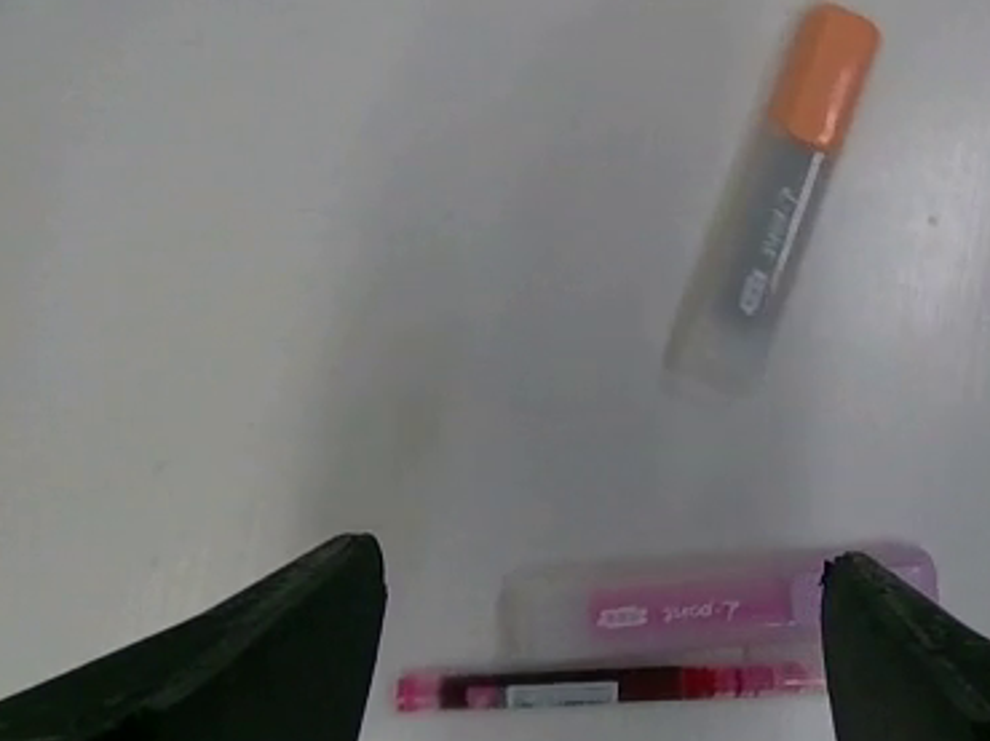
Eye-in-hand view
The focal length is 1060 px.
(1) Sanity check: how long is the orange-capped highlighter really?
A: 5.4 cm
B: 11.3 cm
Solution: B: 11.3 cm
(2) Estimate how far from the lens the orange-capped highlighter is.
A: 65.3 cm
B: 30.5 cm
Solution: B: 30.5 cm
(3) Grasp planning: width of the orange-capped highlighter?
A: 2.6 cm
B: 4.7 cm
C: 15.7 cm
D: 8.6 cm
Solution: A: 2.6 cm
